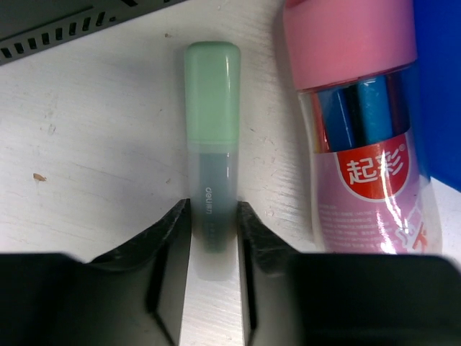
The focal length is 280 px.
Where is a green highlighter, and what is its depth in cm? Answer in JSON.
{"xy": [212, 61], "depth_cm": 11.3}
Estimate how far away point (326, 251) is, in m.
0.12
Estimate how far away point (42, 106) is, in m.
0.14
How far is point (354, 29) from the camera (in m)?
0.09
